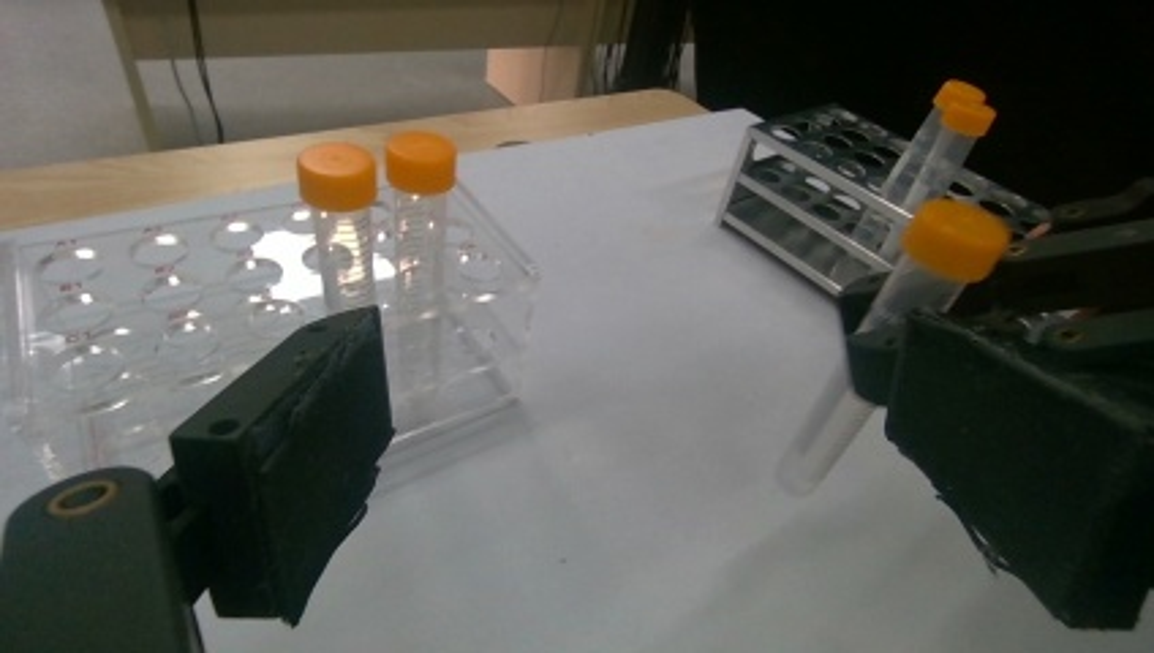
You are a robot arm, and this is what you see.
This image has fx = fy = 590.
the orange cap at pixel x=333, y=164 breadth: 0.8 inches
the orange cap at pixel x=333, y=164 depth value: 6.2 inches
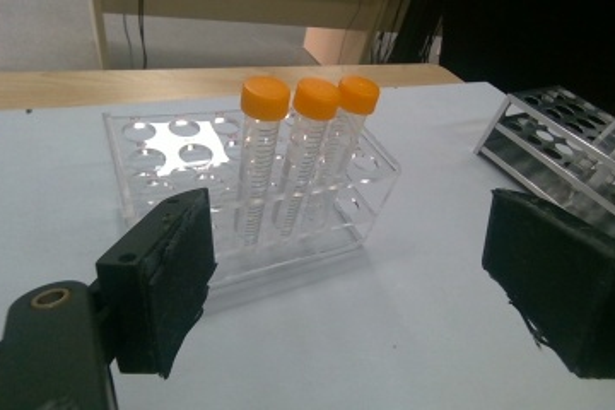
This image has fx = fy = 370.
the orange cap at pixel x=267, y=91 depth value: 6.1 inches
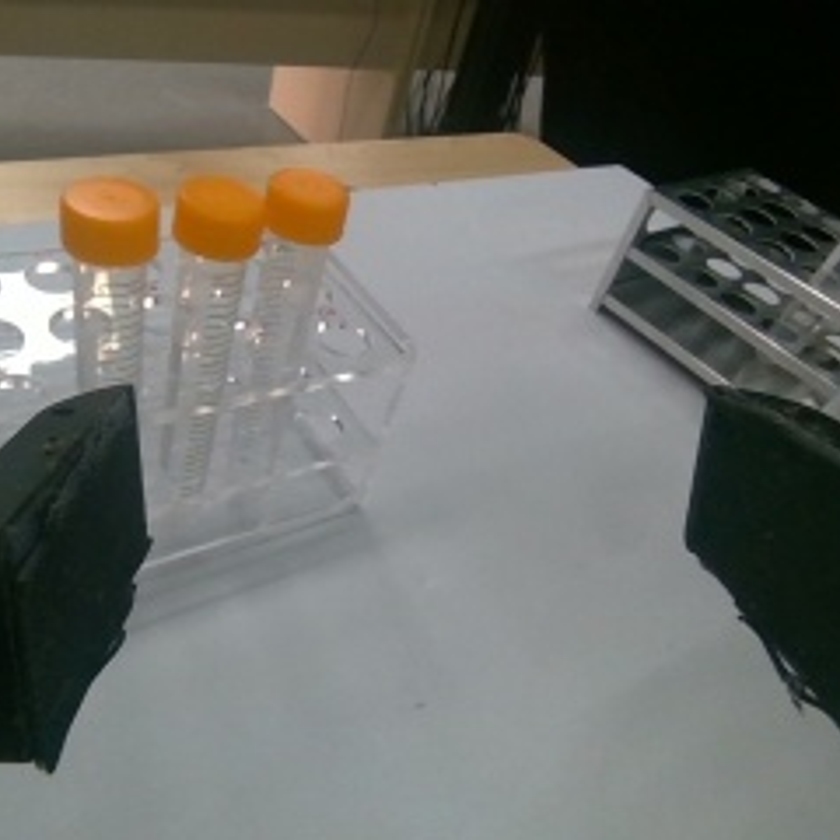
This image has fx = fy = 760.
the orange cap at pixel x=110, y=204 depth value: 6.3 inches
